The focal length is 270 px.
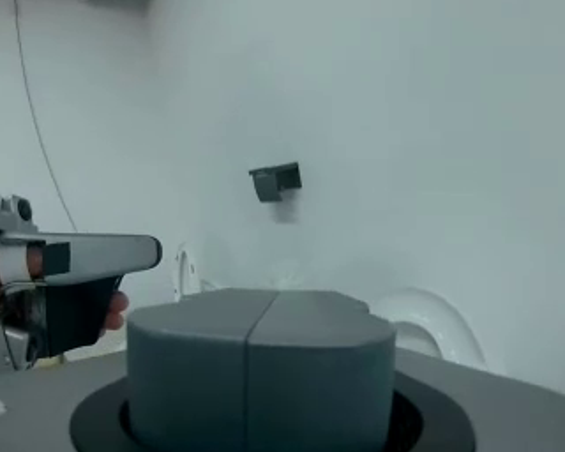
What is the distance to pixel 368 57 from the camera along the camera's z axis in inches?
26.68

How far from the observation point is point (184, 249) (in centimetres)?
121.0

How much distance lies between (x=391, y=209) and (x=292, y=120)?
1.566ft

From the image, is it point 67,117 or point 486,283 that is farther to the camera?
point 67,117

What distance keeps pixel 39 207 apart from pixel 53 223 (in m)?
0.123

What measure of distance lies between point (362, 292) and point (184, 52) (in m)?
1.539

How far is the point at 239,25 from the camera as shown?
3.177ft

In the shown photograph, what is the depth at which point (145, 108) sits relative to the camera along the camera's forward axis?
1589 millimetres

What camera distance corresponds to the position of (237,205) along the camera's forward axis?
51.24 inches

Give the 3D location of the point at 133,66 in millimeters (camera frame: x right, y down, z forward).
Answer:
(-1028, -1089, 1498)

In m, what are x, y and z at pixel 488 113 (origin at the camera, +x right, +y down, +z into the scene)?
(0.501, -0.263, 0.522)

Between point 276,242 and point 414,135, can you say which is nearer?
point 414,135

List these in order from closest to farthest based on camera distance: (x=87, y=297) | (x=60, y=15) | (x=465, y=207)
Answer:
(x=87, y=297) < (x=465, y=207) < (x=60, y=15)

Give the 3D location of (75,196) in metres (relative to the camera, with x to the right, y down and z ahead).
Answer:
(-1.234, -0.156, 1.337)

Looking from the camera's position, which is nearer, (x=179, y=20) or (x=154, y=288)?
(x=179, y=20)

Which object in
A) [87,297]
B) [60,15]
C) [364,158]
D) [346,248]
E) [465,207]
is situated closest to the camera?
[87,297]

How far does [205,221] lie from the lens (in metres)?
1.565

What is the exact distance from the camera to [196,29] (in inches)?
45.84

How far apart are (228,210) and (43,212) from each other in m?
1.098

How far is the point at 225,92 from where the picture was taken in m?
1.149

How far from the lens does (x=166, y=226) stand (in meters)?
1.735

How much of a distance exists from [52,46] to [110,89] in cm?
48.6

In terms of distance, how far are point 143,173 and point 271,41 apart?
119.9 cm
